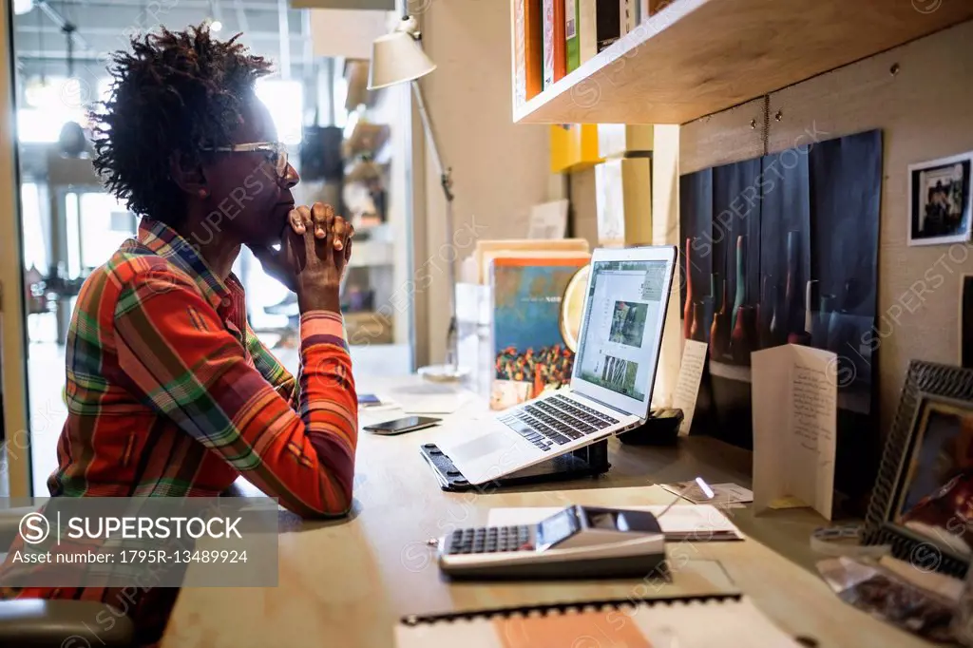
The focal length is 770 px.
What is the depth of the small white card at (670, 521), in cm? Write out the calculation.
Edge pixels: (487, 523), (732, 523)
Physical size ≈ 31.1 cm
Size in the image = 732 − 487 = 245 px
Depth = focal length × physical size / size in the image = 770 × 31.1 / 245 = 97.7 cm
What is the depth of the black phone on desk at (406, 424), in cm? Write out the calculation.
Edge pixels: (370, 432), (438, 417)
Physical size ≈ 14.7 cm
Size in the image = √((438 − 370)² + (432 − 417)²) = 70 px
Depth = focal length × physical size / size in the image = 770 × 14.7 / 70 = 161.7 cm
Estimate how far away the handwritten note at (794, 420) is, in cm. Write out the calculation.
Edge pixels: (791, 343), (791, 507)
Physical size ≈ 21.8 cm
Size in the image = 507 − 343 = 164 px
Depth = focal length × physical size / size in the image = 770 × 21.8 / 164 = 102.4 cm
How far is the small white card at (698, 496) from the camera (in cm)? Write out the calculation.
Edge pixels: (660, 487), (752, 493)
Physical size ≈ 13.2 cm
Size in the image = √((752 − 660)² + (493 − 487)²) = 92 px
Depth = focal length × physical size / size in the image = 770 × 13.2 / 92 = 110.5 cm
